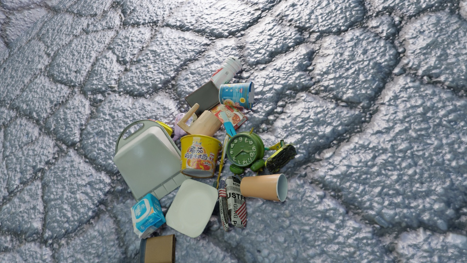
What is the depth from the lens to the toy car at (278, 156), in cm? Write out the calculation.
Opposite edges: (268, 169), (294, 146)
Physical size across the view ≈ 10.5 cm
Apparent size = √((294 − 268)² + (169 − 146)²) = 35 px
Focal length ≈ 330 px
Distance = focal length × physical size / apparent size = 330 × 10.5 / 35 = 99.0 cm
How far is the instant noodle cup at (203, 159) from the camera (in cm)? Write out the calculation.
Opposite edges: (201, 134), (201, 178)
Physical size across the view ≈ 13.9 cm
Apparent size = 178 − 134 = 44 px
Distance = focal length × physical size / apparent size = 330 × 13.9 / 44 = 104.2 cm
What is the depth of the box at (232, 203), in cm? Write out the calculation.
Opposite edges: (228, 176), (236, 227)
Physical size across the view ≈ 15.3 cm
Apparent size = √((236 − 228)² + (227 − 176)²) = 52 px
Distance = focal length × physical size / apparent size = 330 × 15.3 / 52 = 97.1 cm
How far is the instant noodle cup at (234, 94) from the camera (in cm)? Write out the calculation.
Opposite edges: (218, 95), (254, 95)
Physical size across the view ≈ 12.4 cm
Apparent size = 254 − 218 = 36 px
Distance = focal length × physical size / apparent size = 330 × 12.4 / 36 = 113.7 cm
